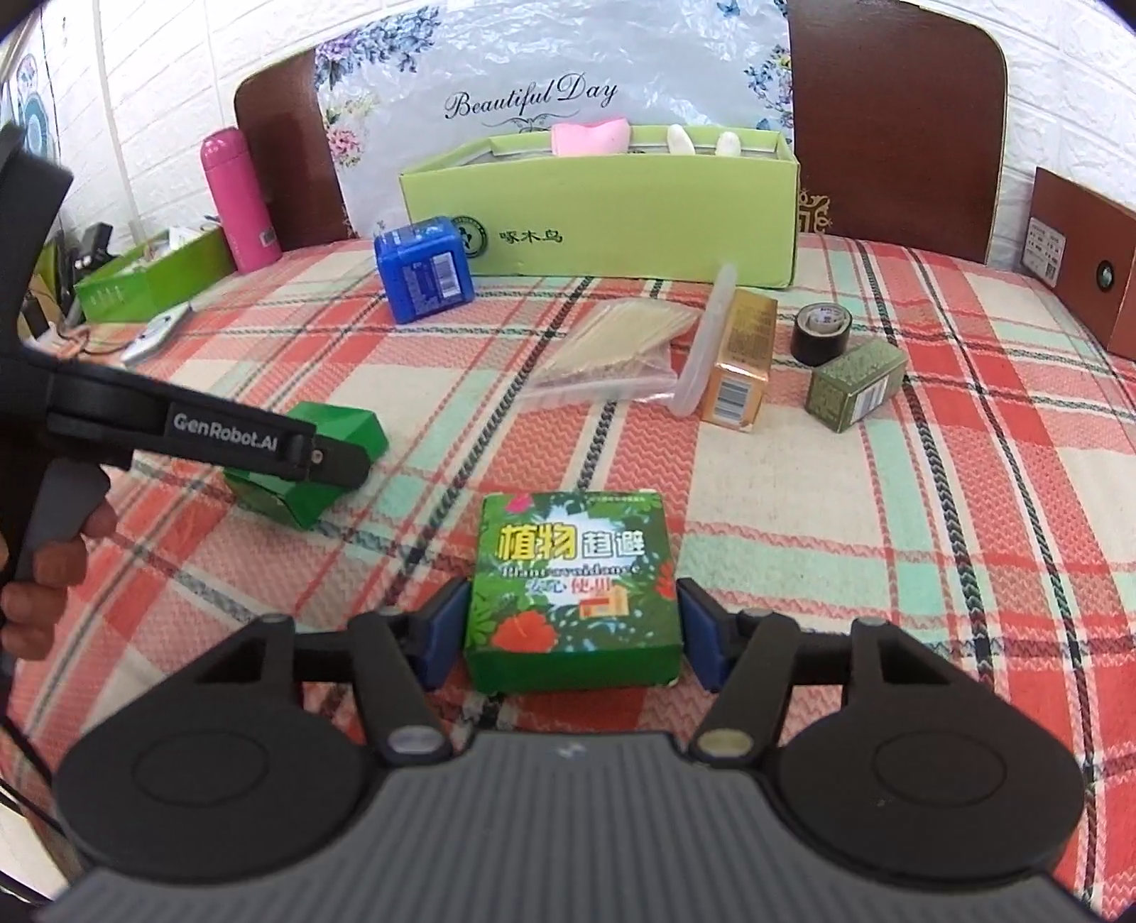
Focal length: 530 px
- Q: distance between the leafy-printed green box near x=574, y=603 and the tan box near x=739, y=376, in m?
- About 0.128 m
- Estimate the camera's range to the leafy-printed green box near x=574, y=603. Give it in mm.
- About 131 mm
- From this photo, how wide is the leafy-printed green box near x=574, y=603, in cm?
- About 5.2 cm
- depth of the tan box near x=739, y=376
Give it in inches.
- About 8.3 in
